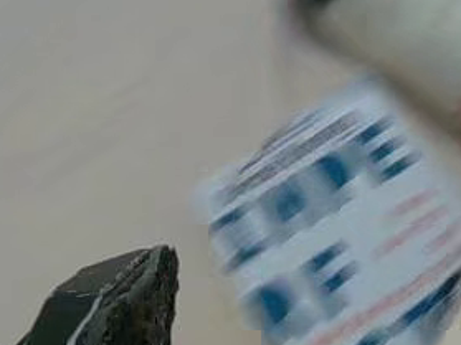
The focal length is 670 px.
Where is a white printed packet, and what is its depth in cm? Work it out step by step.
Position in the image: (344, 238)
Opposite edges: (253, 323), (458, 192)
Size in pixels = sqrt((458 - 253)^2 + (323 - 192)^2) = 243 px
Real size ≈ 13.7 cm
Depth = focal length * real size / size in pixels = 670 * 13.7 / 243 = 37.8 cm
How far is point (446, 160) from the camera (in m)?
0.43
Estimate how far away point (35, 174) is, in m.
0.49
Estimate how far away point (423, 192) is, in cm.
38.6
